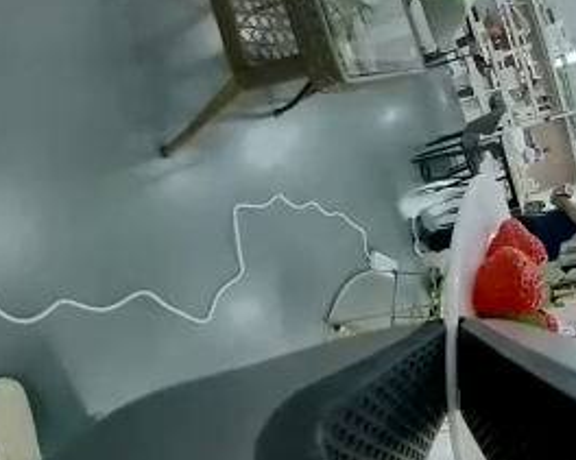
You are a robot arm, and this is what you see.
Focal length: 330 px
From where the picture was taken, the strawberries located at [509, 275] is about 0.11 m away.
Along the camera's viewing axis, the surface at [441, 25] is 1.54 m out.
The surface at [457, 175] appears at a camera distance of 2.48 m.
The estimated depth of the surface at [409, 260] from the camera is 1.99 m.
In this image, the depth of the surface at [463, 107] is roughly 4.25 m.
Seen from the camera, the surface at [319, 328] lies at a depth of 1.35 m.
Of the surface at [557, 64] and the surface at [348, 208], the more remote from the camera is the surface at [557, 64].
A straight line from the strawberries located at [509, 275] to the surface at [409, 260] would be 2.00 m long.
